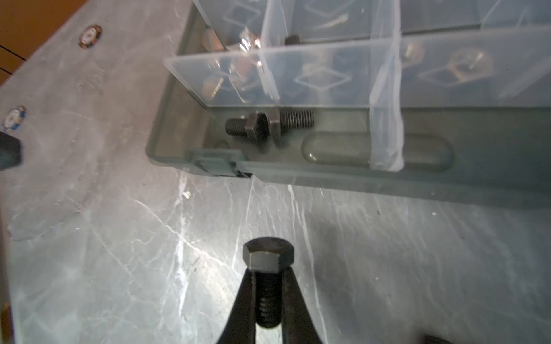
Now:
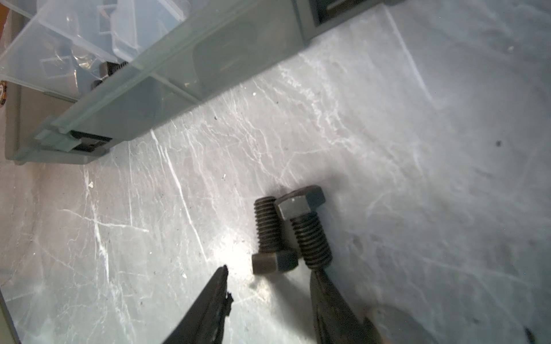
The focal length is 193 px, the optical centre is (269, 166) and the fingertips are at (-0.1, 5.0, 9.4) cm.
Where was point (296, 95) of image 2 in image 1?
[487, 243]
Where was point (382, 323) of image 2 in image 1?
out of view
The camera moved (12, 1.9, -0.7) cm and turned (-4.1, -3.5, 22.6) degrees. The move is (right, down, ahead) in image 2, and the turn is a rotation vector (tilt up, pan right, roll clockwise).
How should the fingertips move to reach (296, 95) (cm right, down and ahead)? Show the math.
Same point in image 1: (487, 243)
Lens distortion: small
Without the rotation = (487, 243) rotated by (4.1, 3.5, -22.6) degrees = (525, 136)
Parallax in x = 525 - 296 = 229 px
Pixels from centre = 525 - 269 = 256 px
Depth = (focal length * move right - pixels from centre * move ahead) / parallax = (193 * 12 - 256 * (-0.7)) / 229 = (2316 - (-179.2)) / 229 = 2495.2 / 229 = 10.9 cm
Right of the camera: about 1.5 cm
Down from the camera: about -3.8 cm
Offset = (right, down, depth) - fingertips = (1.5, -3.8, 10.9) - (-0.1, 5.0, 9.4) = (1.6, -8.8, 1.5) cm
Between the fingers? no
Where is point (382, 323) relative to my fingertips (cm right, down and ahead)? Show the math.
Same point in image 1: out of view, so can't triangulate
Depth: about 7.4 cm
Right of the camera: about 4.4 cm
Down from the camera: about 5.7 cm
Offset = (right, down, depth) - fingertips = (4.4, 5.7, 7.4) - (-0.1, 5.0, 9.4) = (4.5, 0.7, -2.0) cm
Between the fingers? maybe
